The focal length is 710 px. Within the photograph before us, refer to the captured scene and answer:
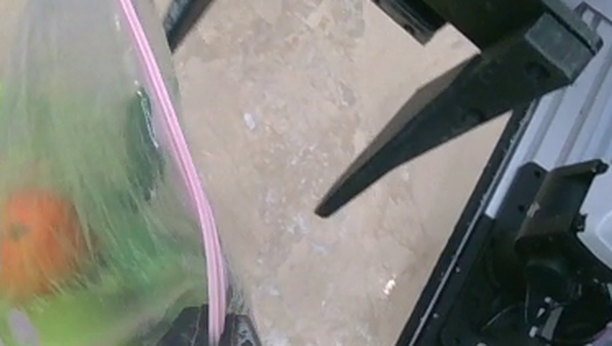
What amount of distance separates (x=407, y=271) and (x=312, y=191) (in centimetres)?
10.9

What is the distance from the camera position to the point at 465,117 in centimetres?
26.6

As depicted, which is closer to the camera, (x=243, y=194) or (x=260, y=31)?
(x=243, y=194)

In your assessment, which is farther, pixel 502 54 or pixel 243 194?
pixel 243 194

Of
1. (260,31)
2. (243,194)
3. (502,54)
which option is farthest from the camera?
(260,31)

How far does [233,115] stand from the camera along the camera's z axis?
62.4 cm

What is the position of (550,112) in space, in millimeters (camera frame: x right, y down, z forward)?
(237, -58, 713)

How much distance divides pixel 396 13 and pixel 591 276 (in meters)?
0.307

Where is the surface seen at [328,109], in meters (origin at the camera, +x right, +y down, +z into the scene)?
(0.019, -0.058, 0.652)

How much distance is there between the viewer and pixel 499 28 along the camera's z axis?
251mm

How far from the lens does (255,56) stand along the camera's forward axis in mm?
647

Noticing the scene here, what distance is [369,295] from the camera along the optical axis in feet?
1.992

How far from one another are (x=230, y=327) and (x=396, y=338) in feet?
1.634

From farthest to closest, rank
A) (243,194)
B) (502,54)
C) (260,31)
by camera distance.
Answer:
(260,31) > (243,194) > (502,54)

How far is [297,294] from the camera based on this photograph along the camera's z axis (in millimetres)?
590

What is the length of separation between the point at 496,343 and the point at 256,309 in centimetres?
20.9

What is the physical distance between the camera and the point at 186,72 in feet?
2.048

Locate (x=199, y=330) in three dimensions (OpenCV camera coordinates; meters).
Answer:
(-0.019, 0.028, 0.124)

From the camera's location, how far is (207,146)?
0.609m

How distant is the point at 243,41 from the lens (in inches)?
25.55

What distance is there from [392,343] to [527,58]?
0.406 m

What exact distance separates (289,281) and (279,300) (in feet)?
0.062
